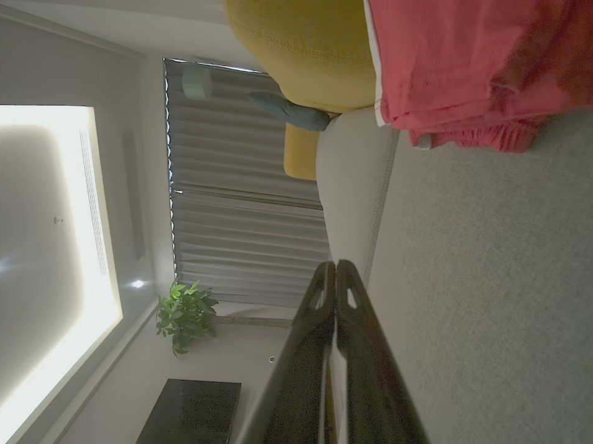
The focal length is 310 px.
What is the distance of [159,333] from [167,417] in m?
1.211

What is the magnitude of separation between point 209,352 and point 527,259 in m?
3.771

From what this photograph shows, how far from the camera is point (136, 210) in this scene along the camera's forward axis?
3.818m

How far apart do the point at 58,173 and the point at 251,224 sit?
2.033 metres

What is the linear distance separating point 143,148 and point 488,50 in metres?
4.242

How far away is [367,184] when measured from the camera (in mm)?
671

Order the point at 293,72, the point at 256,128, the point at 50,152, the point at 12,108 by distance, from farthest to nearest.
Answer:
the point at 256,128
the point at 50,152
the point at 12,108
the point at 293,72

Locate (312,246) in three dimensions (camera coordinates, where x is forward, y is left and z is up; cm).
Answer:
(419.8, -22.0, -34.8)

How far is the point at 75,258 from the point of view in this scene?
2.760 m

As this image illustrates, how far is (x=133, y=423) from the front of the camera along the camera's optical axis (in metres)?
2.578

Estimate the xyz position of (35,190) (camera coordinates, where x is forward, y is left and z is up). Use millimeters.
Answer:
(2450, 1926, 231)

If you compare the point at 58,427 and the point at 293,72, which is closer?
the point at 293,72

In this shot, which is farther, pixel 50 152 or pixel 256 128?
pixel 256 128

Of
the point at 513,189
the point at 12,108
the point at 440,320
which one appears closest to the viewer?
the point at 513,189

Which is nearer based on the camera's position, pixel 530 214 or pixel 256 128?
pixel 530 214

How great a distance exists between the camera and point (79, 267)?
9.117 feet

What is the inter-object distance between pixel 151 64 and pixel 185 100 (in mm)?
467

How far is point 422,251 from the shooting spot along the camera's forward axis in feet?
0.854

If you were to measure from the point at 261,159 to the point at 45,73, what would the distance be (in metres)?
2.035

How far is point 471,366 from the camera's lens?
0.177 metres

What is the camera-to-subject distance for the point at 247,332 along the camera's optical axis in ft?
12.596

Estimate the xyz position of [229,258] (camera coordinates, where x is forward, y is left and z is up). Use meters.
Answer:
(4.306, 0.914, -0.514)

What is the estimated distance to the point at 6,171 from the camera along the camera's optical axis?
2.207 metres
